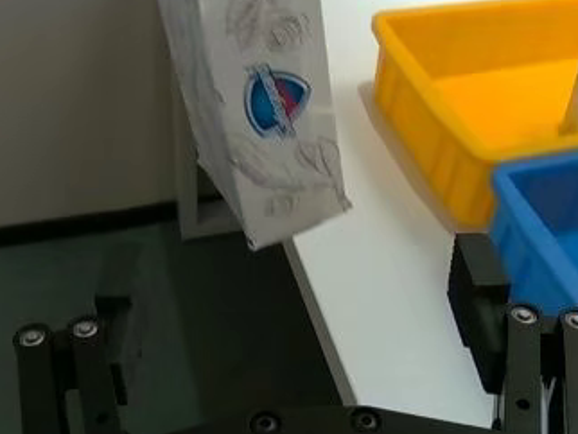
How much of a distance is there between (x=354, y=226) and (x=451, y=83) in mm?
198

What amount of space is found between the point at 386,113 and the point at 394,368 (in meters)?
0.246

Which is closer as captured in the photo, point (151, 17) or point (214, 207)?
point (151, 17)

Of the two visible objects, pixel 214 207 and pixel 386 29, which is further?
pixel 214 207

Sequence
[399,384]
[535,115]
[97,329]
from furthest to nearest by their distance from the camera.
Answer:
1. [535,115]
2. [399,384]
3. [97,329]

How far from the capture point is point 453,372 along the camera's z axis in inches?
17.06

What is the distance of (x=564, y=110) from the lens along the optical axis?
24.10 inches

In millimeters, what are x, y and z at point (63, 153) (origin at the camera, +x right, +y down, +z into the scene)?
(-383, -109, 1189)

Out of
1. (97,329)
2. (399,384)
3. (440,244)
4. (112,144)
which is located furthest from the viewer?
(112,144)

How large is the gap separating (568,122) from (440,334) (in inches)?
9.22

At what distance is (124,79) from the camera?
3.659 ft

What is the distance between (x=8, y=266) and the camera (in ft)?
4.105

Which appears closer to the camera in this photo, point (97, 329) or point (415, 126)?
point (97, 329)

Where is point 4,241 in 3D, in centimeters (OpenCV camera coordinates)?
(-52.4, 4.4, 128.8)

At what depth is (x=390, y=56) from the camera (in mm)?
546

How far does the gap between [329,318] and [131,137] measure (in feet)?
2.692

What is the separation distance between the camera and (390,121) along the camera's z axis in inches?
23.52

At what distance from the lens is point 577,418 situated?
139 mm

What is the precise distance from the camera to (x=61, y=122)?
3.755 ft

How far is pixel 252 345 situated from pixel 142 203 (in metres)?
0.349

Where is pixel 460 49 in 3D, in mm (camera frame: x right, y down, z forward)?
(149, -147, 612)

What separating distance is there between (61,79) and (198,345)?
486 millimetres

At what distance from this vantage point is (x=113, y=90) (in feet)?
3.689
